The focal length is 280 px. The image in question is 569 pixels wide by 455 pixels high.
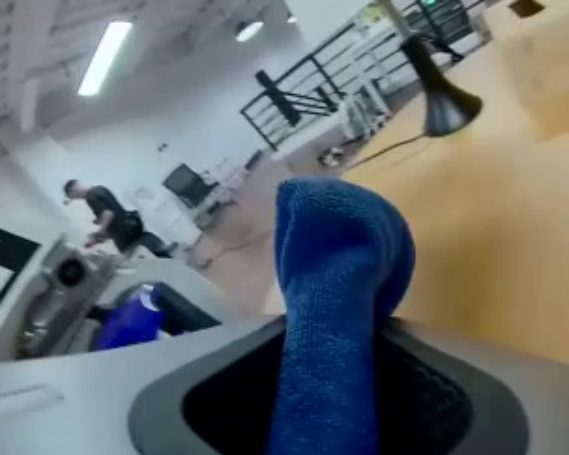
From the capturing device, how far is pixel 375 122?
7.652 ft

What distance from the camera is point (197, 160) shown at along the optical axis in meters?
4.300

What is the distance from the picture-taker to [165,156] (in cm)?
406.9

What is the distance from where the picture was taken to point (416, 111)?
1.425ft

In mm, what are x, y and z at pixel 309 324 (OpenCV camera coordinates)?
(7, 29, 85)

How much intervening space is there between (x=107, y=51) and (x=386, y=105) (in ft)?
9.582

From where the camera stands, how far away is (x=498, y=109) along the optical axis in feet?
0.886

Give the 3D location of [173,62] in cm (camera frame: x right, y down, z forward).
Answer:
(-193.0, -261.8, 413.1)

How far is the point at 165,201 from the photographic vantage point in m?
3.985

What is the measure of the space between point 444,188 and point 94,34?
4.251 m

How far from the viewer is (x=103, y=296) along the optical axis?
0.170 metres

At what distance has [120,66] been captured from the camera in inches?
147.61

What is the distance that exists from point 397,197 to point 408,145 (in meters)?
0.118

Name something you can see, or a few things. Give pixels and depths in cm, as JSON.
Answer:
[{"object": "blue cloth", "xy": [332, 343], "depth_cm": 8.2}]

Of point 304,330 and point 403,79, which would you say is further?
point 403,79

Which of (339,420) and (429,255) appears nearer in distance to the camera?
(339,420)

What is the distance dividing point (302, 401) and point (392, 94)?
10.322ft

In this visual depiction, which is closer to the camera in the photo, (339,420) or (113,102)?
(339,420)
